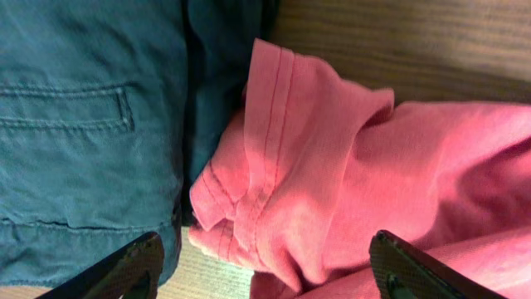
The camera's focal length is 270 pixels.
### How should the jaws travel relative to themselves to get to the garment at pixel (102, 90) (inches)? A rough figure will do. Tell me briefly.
Move the gripper 2 inches to the left, 2 inches up and 1 inch forward.

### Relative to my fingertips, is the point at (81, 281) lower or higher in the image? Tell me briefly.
In the image, the point at (81, 281) appears lower than the fingertips.

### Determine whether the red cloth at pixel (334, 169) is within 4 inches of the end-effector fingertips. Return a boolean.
true

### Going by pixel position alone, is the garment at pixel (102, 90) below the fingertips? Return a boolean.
False.

